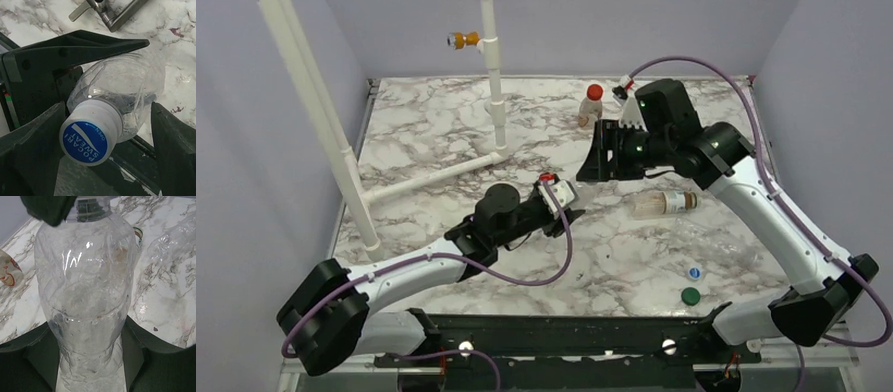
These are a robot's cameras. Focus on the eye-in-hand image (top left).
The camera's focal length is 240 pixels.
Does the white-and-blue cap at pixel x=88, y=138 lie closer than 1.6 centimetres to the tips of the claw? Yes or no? no
